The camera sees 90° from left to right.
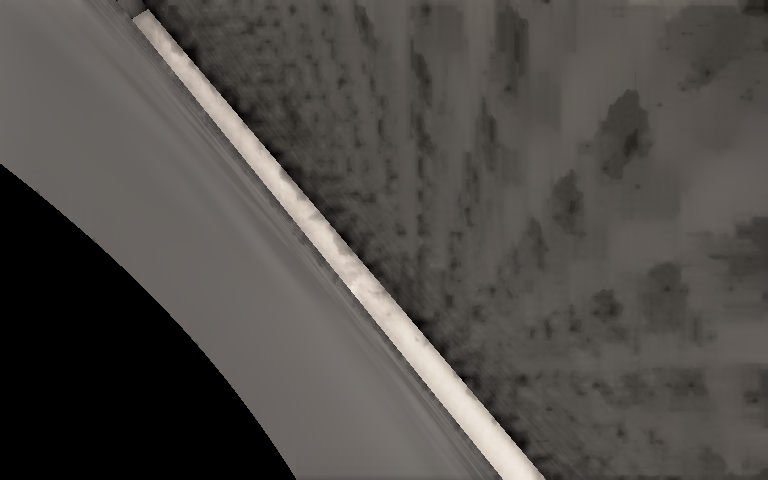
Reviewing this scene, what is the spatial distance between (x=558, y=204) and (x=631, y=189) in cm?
3.2

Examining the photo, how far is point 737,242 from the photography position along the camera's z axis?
0.282 ft

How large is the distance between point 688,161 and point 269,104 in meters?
0.546

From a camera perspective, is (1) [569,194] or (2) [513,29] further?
(1) [569,194]

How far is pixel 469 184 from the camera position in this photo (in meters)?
0.180

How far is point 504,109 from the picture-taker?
4.80 inches

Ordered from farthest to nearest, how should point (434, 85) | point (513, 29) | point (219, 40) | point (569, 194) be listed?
1. point (219, 40)
2. point (434, 85)
3. point (569, 194)
4. point (513, 29)

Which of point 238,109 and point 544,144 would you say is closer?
point 544,144

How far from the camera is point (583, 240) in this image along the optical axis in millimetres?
134

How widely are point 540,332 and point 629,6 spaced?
20.1 centimetres

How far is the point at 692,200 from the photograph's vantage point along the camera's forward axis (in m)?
0.088

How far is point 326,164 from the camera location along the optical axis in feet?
1.590

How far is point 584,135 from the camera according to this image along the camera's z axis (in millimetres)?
102

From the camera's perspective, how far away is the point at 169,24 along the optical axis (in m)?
1.156

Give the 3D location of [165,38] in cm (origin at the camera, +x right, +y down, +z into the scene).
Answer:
(-87.4, -80.6, 152.9)

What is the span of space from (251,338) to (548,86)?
0.339 ft

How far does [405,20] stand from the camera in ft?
0.440

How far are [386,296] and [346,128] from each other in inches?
33.66

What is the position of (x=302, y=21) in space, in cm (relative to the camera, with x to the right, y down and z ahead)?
(-4.6, -12.4, 21.8)

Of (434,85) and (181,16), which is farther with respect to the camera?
(181,16)

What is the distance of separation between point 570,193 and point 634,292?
0.138 ft

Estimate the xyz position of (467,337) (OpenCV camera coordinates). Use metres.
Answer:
(0.105, 0.122, 0.480)

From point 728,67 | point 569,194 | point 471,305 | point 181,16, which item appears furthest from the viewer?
point 181,16
